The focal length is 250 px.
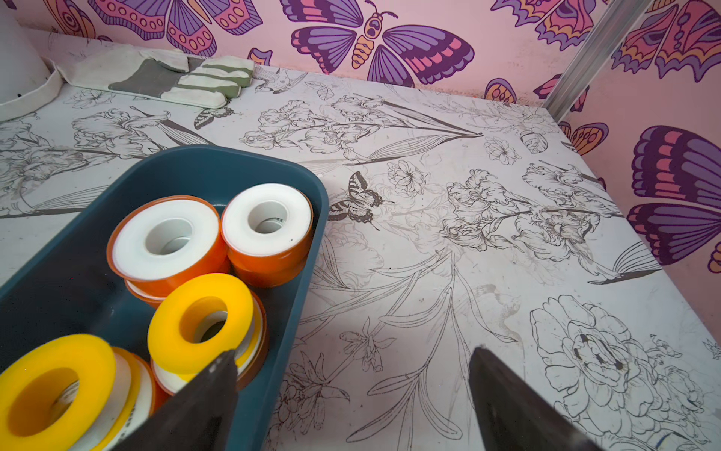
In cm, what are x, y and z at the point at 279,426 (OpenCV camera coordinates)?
(-5.1, 13.1, 17.4)

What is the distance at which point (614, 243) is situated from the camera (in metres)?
0.31

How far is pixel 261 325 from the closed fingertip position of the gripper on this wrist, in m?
0.11

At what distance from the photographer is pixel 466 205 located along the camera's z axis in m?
0.32

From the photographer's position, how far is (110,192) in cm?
18.9

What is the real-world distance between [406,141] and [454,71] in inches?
9.20

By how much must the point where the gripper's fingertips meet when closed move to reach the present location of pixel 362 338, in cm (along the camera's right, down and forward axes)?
(0.6, 4.1, 11.8)

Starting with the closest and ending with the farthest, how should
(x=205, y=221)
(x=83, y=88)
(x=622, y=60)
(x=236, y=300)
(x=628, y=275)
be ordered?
(x=236, y=300) → (x=205, y=221) → (x=628, y=275) → (x=83, y=88) → (x=622, y=60)

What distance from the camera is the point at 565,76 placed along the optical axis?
0.49m

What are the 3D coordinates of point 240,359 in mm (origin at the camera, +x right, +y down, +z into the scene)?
(-72, 81, 159)

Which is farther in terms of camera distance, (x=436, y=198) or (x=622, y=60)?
(x=622, y=60)

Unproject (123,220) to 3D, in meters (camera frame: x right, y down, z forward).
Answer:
(-0.171, -0.001, 0.187)

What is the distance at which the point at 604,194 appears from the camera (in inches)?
14.30

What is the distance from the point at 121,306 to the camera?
0.20 meters

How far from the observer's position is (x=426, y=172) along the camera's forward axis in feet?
1.15

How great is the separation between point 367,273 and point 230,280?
12.5 centimetres

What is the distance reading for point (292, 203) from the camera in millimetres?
215

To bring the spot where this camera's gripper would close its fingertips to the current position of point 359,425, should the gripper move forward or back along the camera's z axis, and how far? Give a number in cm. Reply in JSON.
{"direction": "forward", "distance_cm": 8.4}

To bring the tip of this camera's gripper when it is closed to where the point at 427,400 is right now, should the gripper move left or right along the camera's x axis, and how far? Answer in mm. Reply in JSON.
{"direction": "right", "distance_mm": 55}

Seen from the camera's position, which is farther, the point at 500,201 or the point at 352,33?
the point at 352,33

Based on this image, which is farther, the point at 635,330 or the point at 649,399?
the point at 635,330

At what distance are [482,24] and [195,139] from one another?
0.51m

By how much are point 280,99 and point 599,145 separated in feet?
1.81

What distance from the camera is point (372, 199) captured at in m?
0.31

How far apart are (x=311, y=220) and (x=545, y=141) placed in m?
0.44

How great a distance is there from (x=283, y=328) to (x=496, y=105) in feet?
1.73

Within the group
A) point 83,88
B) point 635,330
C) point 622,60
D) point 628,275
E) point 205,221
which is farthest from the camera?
point 622,60
